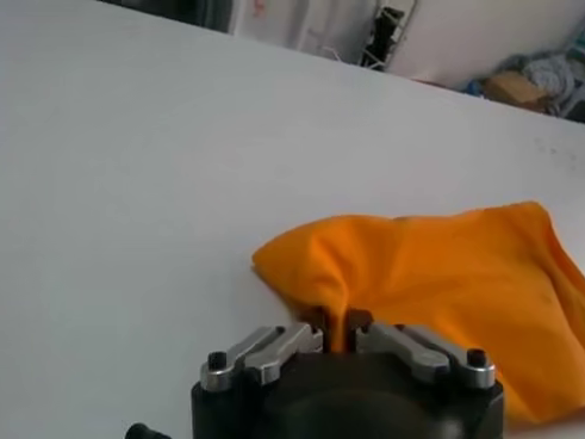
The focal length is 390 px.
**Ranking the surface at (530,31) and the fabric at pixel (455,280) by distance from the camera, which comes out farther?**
the surface at (530,31)

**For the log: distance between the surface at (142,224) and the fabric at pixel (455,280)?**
That's roughly 20.6 centimeters.

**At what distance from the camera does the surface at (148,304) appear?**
21.2 centimeters or so.

